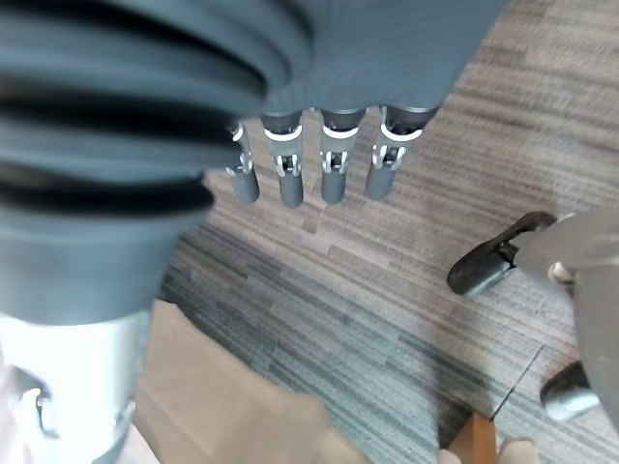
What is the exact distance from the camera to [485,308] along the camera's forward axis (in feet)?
1.781

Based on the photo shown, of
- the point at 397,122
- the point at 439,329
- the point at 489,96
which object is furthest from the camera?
the point at 439,329

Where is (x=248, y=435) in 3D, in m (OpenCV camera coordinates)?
(-0.056, 0.227, 0.370)

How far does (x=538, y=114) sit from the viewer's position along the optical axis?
450 mm

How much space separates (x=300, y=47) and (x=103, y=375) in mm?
121

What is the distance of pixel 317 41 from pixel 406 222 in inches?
21.36

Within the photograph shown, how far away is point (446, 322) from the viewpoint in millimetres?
577

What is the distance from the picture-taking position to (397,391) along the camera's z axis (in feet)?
2.129

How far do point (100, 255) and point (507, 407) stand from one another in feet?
2.346

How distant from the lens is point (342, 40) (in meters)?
0.068

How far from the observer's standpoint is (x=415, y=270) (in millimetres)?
581

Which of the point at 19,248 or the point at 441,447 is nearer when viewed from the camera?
the point at 19,248

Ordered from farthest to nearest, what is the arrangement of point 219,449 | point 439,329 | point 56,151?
1. point 439,329
2. point 219,449
3. point 56,151

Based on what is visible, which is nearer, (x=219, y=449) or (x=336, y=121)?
(x=336, y=121)

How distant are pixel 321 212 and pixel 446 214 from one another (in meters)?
0.236

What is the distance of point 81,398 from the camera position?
0.116m

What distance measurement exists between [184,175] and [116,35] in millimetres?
28

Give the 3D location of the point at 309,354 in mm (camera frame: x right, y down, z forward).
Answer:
(34, 256, 728)

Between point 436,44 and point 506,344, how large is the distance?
0.620 metres

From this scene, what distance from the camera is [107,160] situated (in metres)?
0.062

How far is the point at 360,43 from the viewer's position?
69 mm

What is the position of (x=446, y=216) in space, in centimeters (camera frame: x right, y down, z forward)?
(26.5, -5.4, 53.7)

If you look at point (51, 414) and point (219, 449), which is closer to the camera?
point (51, 414)
